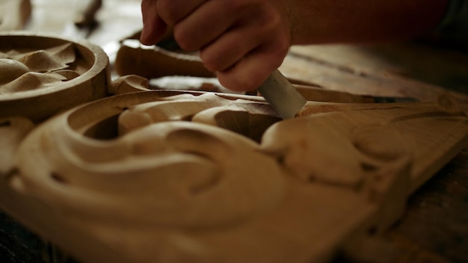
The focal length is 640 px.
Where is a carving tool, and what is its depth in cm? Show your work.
Pixel: (282, 95)
Edges: (267, 78), (297, 113)
Apparent size = sqrt((297 - 267)^2 + (113 - 78)^2) = 46 px
Physical size: about 3.0 cm
Distance from the camera = focal length * physical size / apparent size = 640 * 3.0 / 46 = 41.7 cm
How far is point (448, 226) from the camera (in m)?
0.390
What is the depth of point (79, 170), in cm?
34.0
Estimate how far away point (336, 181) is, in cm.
35.5
